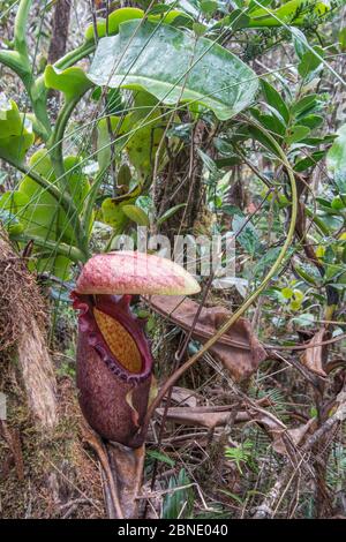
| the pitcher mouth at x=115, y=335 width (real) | 2.9 inches |
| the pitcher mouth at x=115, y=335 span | 5.9 inches |
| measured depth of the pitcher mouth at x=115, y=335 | 44.1 inches |
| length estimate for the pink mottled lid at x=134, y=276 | 5.5 inches |
